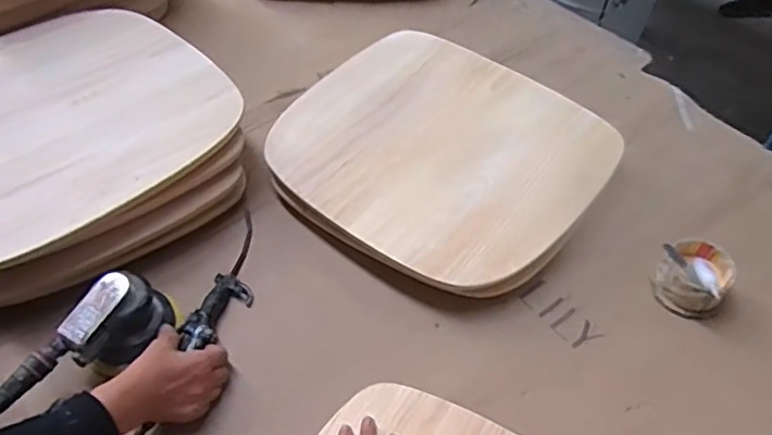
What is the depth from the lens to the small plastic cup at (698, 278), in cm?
82.9
